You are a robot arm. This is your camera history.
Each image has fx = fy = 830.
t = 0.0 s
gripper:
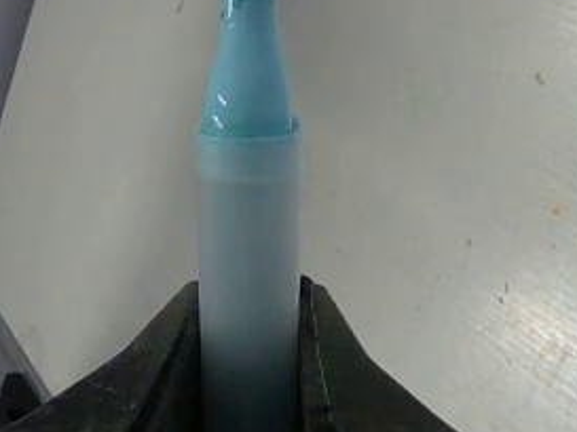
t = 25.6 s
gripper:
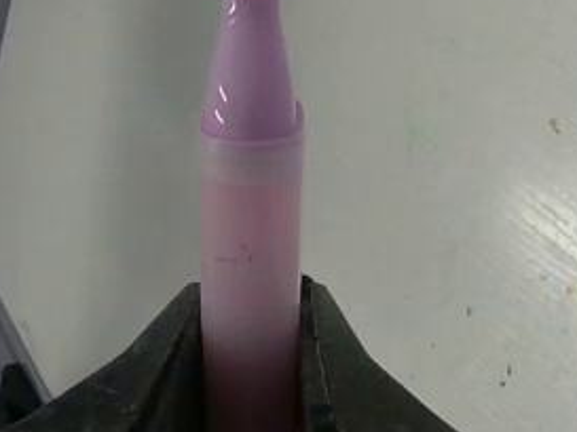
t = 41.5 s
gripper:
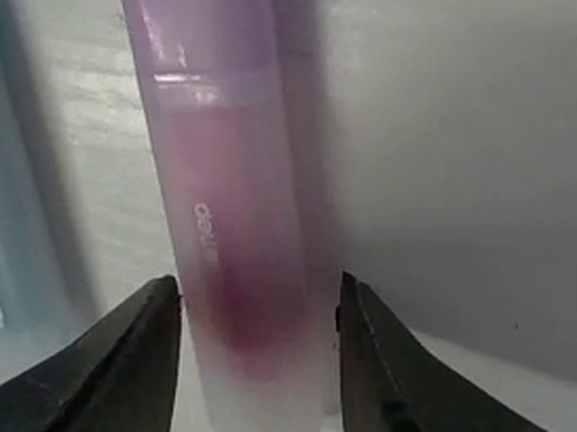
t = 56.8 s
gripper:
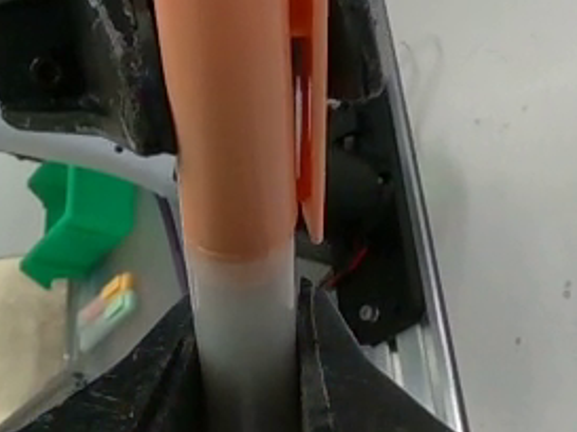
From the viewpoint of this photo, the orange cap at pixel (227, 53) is 8 cm away.
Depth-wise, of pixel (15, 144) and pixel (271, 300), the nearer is pixel (271, 300).
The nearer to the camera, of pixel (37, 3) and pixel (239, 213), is pixel (239, 213).
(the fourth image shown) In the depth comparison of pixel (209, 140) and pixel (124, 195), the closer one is pixel (209, 140).
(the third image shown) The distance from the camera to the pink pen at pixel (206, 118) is 13 cm.
